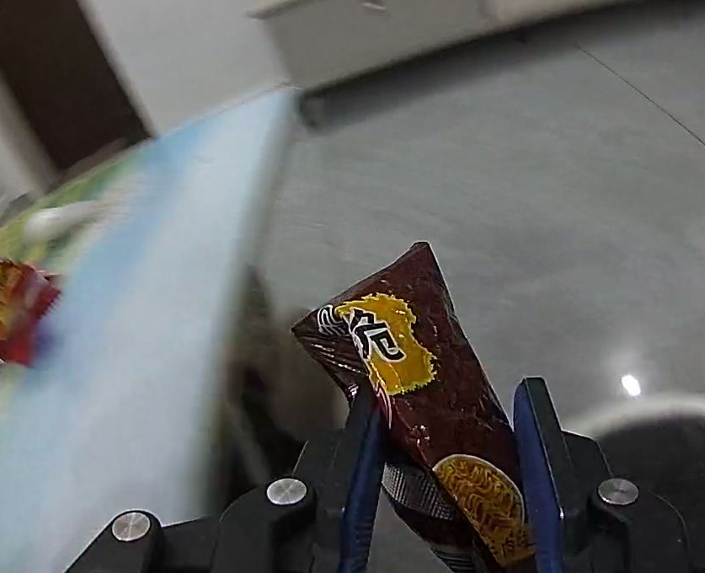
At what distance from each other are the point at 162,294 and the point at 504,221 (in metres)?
0.73

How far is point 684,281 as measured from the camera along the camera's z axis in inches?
25.52

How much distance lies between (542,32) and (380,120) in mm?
642

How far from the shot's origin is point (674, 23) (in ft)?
3.98

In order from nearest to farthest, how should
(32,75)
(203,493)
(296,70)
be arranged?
1. (203,493)
2. (296,70)
3. (32,75)

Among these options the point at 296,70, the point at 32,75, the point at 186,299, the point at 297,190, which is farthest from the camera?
the point at 32,75

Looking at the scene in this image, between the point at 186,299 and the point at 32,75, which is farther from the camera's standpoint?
the point at 32,75

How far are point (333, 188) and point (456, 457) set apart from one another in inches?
43.49

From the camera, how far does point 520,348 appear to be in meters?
0.70

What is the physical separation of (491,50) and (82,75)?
6.303 feet

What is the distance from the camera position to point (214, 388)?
22.0cm

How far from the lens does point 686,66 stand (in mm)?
1028

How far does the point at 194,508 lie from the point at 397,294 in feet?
0.39

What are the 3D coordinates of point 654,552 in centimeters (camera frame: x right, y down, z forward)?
(4.2, 4.1, 6.0)

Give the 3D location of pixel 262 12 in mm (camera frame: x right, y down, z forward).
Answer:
(-276, -738, 1274)

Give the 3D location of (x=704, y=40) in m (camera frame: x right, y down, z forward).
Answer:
(0.965, -0.702, 1.095)

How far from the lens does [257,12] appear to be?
127.3 cm

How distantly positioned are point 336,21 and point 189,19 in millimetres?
584

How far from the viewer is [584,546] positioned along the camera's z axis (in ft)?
0.23

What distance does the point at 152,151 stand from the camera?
460mm

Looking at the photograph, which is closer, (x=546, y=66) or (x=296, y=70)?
(x=546, y=66)

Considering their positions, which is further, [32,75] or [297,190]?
[32,75]

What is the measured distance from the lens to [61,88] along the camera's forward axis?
2179 mm
